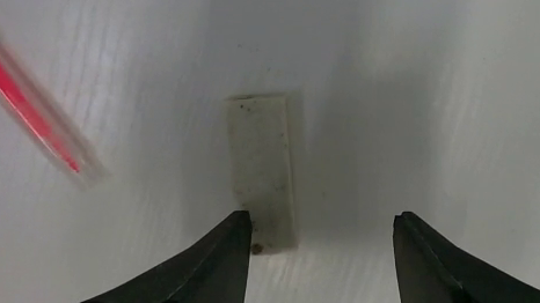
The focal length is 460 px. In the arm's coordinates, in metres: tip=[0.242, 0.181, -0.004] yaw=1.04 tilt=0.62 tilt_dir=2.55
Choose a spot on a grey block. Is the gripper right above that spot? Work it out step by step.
Grey block: pixel (263, 171)
Spot straight below the gripper: (319, 210)
Offset right in the picture ≈ -0.019 m
Offset up in the picture ≈ 0.017 m
Picture right, in the arm's axes = (cos(yaw), sin(yaw)) = (cos(1.04), sin(1.04)) = (0.506, 0.862)
Picture up, in the arm's axes = (-sin(yaw), cos(yaw)) = (-0.862, 0.506)
Move = offset right * picture right + offset up * picture up = -0.019 * (0.506, 0.862) + 0.017 * (-0.862, 0.506) = (-0.024, -0.008) m
Target = tip + move = (0.242, 0.181) + (-0.024, -0.008) = (0.218, 0.173) m
Length of the move = sqrt((-0.024)^2 + (-0.008)^2) = 0.025 m
Lined up (within 0.02 m)? 0.025 >= 0.02, so no
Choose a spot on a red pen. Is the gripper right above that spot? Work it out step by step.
Red pen: pixel (21, 97)
Spot straight below the gripper: (319, 210)
Offset right in the picture ≈ -0.096 m
Offset up in the picture ≈ 0.042 m
Picture right, in the arm's axes = (cos(yaw), sin(yaw)) = (cos(1.04), sin(1.04)) = (0.506, 0.862)
Picture up, in the arm's axes = (-sin(yaw), cos(yaw)) = (-0.862, 0.506)
Move = offset right * picture right + offset up * picture up = -0.096 * (0.506, 0.862) + 0.042 * (-0.862, 0.506) = (-0.085, -0.062) m
Target = tip + move = (0.242, 0.181) + (-0.085, -0.062) = (0.157, 0.119) m
Length of the move = sqrt((-0.085)^2 + (-0.062)^2) = 0.105 m
Lined up (within 0.02 m)? 0.105 >= 0.02, so no
